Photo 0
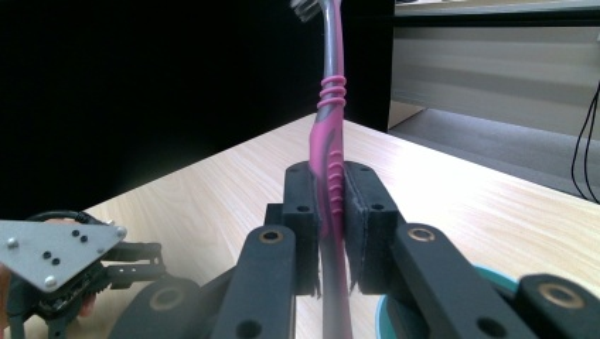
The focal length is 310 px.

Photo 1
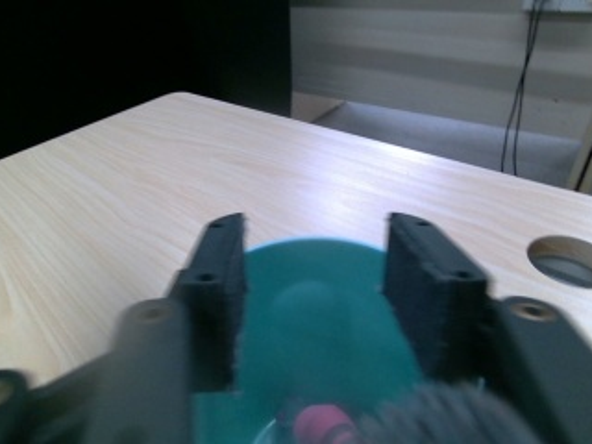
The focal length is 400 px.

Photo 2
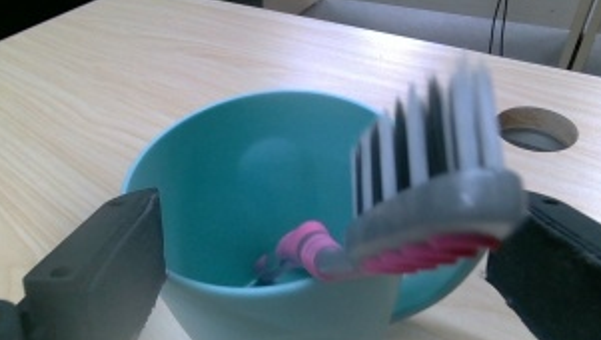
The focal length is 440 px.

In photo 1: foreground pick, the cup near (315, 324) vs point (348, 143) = cup near (315, 324)
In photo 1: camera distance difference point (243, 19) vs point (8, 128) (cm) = 37
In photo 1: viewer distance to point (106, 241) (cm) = 32
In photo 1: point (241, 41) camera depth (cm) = 107
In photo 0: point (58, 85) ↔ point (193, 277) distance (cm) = 55
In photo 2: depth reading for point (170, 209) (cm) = 15
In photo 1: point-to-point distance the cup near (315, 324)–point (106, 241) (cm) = 23
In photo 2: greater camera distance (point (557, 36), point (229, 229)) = point (557, 36)
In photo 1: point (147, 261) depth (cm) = 29
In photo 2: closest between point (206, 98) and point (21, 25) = point (206, 98)
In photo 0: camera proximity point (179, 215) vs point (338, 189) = point (338, 189)
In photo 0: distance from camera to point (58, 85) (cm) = 62
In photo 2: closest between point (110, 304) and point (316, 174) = point (110, 304)
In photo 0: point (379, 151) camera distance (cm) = 51
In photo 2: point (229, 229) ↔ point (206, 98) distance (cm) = 20
